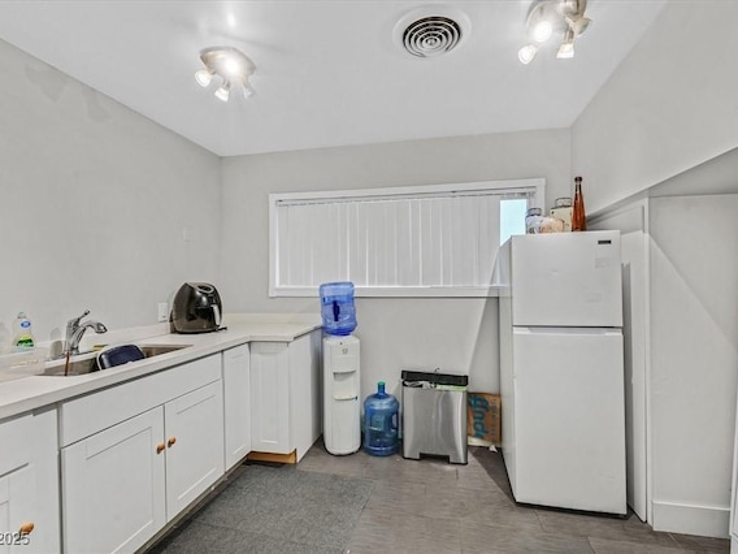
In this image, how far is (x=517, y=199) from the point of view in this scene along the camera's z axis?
2.85m

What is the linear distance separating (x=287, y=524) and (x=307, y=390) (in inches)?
35.5

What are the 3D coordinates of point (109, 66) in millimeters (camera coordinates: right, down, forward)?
(-1361, -1103, 1964)

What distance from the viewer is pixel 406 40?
173 centimetres

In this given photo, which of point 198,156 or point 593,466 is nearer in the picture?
point 593,466

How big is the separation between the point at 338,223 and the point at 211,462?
76.4 inches

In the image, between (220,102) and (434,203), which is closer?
(220,102)

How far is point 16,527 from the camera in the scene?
3.86ft

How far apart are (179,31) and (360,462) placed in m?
2.69

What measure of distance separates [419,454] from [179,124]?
2921 millimetres

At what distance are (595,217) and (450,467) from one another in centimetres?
195

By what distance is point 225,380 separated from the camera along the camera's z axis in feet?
7.49

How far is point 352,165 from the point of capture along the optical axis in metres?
3.10

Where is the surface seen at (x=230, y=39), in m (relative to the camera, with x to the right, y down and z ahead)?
(-0.65, -1.11, 1.74)

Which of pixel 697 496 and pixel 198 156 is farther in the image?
pixel 198 156

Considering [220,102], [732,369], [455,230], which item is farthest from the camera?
[455,230]

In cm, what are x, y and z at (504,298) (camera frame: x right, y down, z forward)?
(89, 14, 243)

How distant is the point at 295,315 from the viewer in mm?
3183

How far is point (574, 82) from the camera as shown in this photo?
2.13m

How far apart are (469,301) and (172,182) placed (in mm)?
2428

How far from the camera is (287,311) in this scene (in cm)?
321

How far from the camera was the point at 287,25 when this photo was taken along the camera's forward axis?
1.64 m

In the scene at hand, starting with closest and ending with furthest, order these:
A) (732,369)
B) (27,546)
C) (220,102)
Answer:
(27,546) → (732,369) → (220,102)
